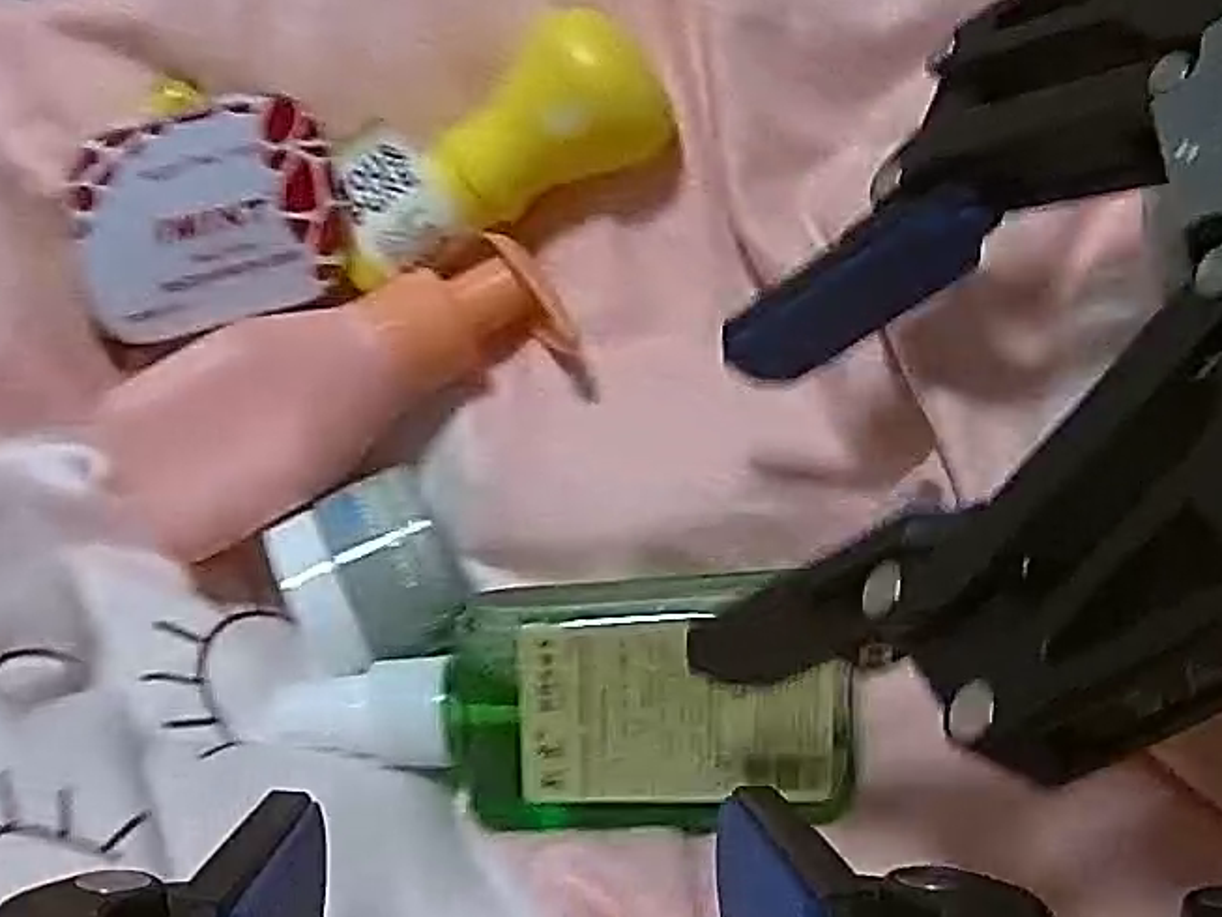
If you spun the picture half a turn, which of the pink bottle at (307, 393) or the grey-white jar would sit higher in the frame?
The grey-white jar.

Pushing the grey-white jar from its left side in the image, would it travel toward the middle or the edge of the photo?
The middle.

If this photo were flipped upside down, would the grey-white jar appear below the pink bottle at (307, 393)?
No.

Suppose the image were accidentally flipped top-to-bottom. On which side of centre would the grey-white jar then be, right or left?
Left.

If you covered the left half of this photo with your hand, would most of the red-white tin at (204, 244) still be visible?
No.

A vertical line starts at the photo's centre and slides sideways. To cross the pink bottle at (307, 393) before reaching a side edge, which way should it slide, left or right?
Left.

